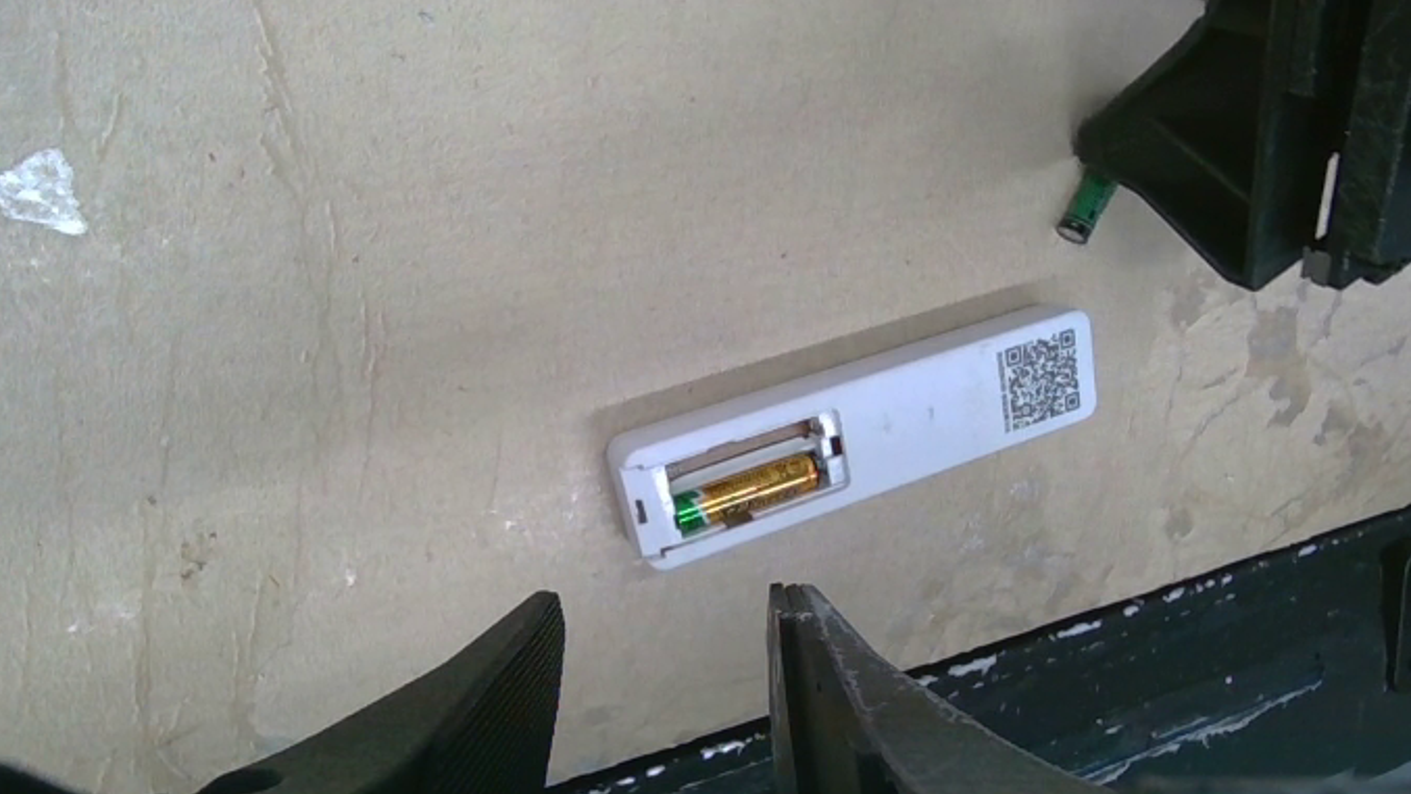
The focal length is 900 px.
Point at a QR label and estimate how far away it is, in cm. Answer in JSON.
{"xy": [1038, 363], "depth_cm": 26.5}
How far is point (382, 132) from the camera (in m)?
0.208
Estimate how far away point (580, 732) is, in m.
0.263
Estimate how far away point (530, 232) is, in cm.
22.5
